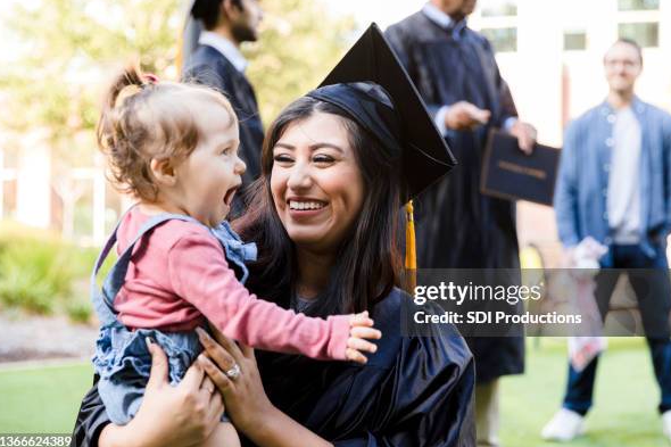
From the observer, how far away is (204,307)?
181 centimetres

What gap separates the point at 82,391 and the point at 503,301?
11.0 feet

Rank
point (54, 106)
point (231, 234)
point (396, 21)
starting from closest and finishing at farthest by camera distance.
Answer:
point (231, 234)
point (396, 21)
point (54, 106)

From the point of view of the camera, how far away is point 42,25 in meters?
11.8

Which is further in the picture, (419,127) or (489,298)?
(489,298)

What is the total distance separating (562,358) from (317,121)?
21.0 feet

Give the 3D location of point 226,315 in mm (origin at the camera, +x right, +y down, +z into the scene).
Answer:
(-195, 166, 1790)

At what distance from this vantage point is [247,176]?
414 cm

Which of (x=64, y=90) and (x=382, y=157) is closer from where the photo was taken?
(x=382, y=157)

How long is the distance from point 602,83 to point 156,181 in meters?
7.06

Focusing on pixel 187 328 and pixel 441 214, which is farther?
pixel 441 214

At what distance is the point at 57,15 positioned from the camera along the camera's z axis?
1177cm

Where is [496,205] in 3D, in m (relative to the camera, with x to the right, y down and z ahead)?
(0.81, -0.09, 5.04)

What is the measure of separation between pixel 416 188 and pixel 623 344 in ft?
22.7

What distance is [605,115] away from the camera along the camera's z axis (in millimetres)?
5544

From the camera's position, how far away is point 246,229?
7.79 ft

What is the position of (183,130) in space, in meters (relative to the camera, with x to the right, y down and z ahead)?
(-0.29, -0.18, 1.89)

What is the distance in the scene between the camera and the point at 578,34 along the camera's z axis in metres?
7.01

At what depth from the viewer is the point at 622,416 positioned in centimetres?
601

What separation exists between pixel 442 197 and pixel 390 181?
2.72 meters

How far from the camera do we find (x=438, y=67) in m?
4.87

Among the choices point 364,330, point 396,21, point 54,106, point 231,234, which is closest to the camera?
point 364,330

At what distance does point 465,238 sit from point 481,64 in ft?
2.84
